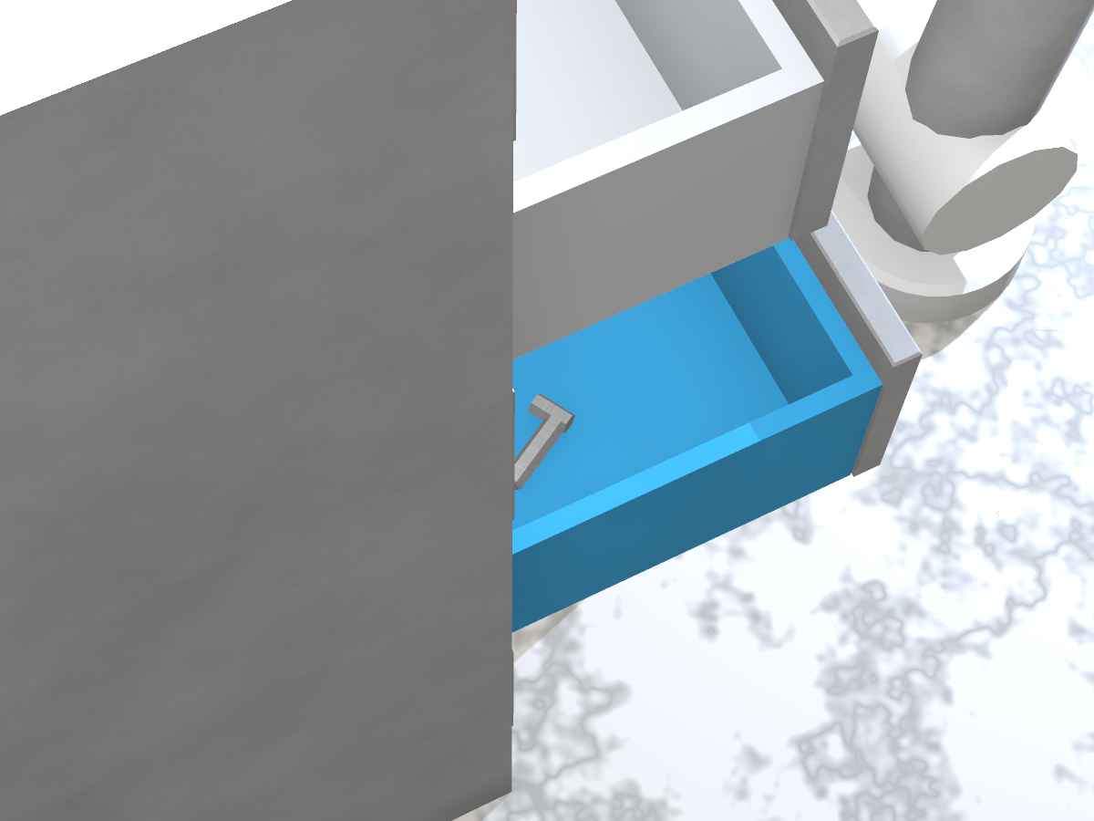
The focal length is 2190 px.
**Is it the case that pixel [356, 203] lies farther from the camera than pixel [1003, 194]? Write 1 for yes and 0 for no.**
0

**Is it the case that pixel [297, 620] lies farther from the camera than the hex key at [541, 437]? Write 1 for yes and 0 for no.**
0

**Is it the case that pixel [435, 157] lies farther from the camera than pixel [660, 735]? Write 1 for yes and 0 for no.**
0

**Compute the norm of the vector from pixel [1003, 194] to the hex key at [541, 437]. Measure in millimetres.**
I get 248mm.

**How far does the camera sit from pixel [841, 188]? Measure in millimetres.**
It's roughly 1039mm from the lens.

